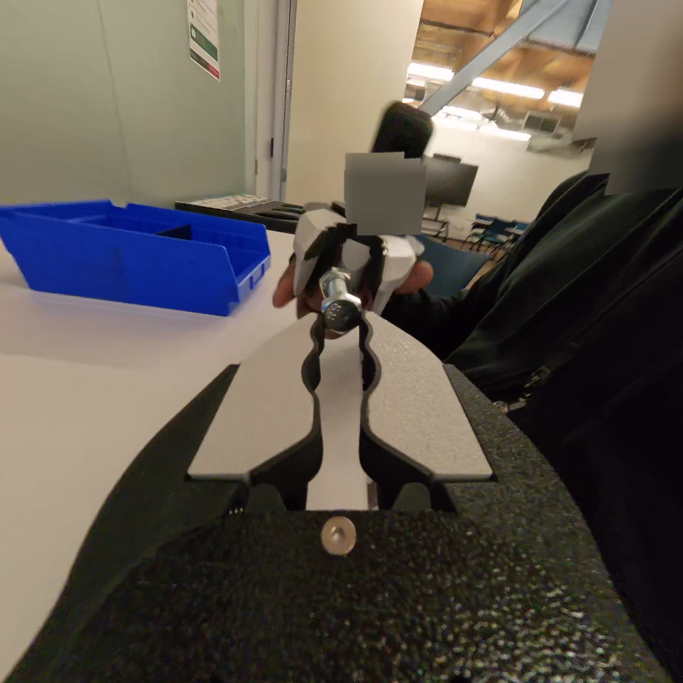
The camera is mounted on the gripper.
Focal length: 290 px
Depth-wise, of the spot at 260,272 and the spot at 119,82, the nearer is the spot at 260,272.
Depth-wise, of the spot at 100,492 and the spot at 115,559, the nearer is the spot at 115,559.
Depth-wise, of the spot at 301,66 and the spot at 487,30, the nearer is the spot at 301,66.
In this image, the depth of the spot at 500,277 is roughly 378mm.
